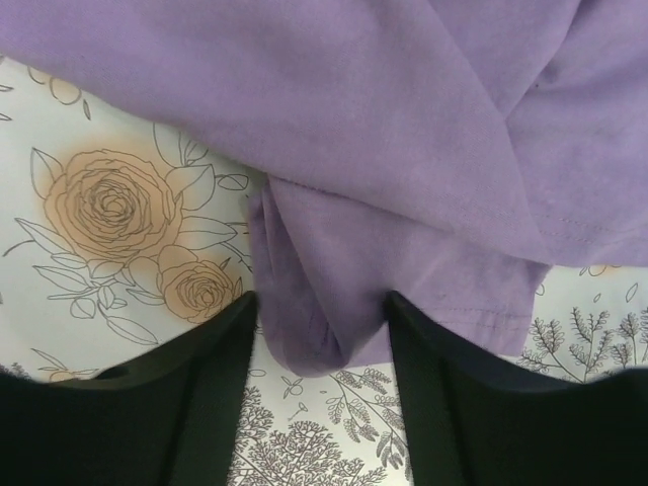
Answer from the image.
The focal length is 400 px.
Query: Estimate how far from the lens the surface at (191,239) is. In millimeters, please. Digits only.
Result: 140
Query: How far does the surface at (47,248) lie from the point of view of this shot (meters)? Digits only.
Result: 0.133
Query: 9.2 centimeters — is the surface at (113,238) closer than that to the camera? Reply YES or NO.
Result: NO
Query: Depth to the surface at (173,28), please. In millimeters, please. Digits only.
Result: 107
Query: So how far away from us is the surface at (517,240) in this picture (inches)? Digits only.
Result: 5.3
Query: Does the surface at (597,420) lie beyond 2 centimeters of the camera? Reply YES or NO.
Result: YES
